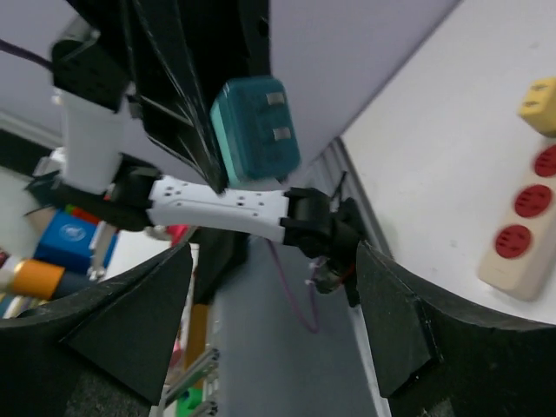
Compare pixel 277,219 with pixel 39,387: which one is closer to the camera?
A) pixel 277,219
B) pixel 39,387
Answer: B)
distance from camera to pixel 294,338?
A) 15.9 cm
B) 31.2 cm
C) 61.5 cm
D) 121.2 cm
Answer: C)
Has pixel 162,202 got more than 30 cm of space between it and the camera?
A) No
B) Yes
Answer: B)
does the camera sit more than 30 cm from pixel 381,192
A) Yes
B) No
Answer: A)
Tell me how far into the scene pixel 252,72 sits, measured from the camera.
A) 28.9 cm
B) 18.3 cm
Answer: B)
In this picture, how far from the camera is pixel 175,215?
A) 28.4 cm
B) 48.7 cm
C) 83.4 cm
D) 16.6 cm
Answer: B)
